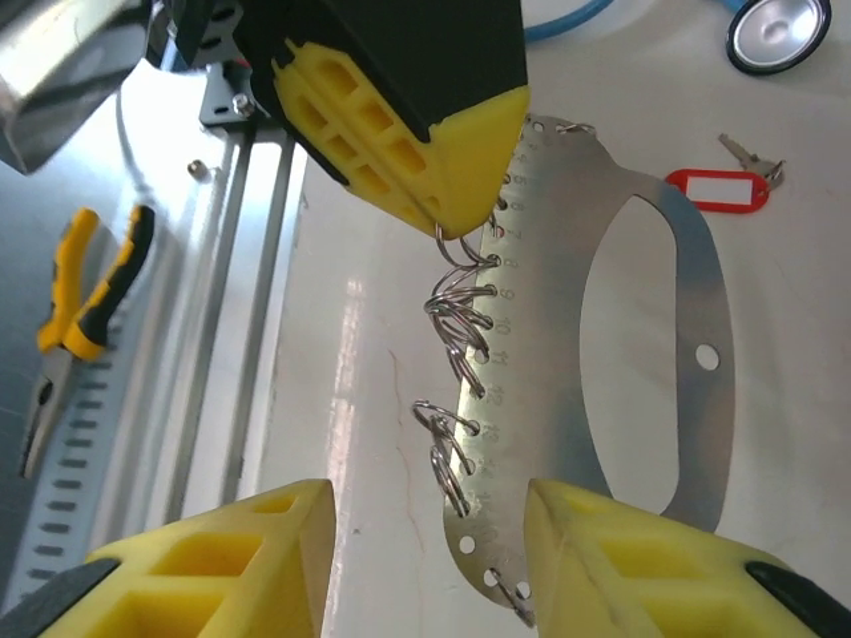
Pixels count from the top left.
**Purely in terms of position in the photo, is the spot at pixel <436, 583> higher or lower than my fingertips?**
lower

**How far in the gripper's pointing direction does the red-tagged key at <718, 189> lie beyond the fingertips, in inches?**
7.7 in

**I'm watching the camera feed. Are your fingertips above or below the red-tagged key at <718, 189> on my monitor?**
below

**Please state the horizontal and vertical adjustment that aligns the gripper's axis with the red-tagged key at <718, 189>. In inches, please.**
right 5.8 in, up 0.5 in

